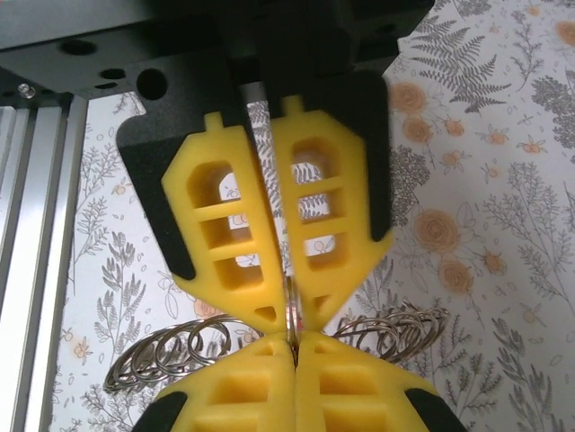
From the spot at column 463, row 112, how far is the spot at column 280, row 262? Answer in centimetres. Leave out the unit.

34.5

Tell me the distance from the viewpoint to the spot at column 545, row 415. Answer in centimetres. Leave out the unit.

25.5

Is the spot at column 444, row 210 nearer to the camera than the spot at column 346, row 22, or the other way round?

spot at column 346, row 22

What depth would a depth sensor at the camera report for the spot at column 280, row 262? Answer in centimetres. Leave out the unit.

9.1

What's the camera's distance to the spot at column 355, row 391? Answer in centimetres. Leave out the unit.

7.2

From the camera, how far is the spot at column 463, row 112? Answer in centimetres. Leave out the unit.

36.0

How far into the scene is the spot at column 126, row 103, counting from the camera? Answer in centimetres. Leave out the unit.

34.4

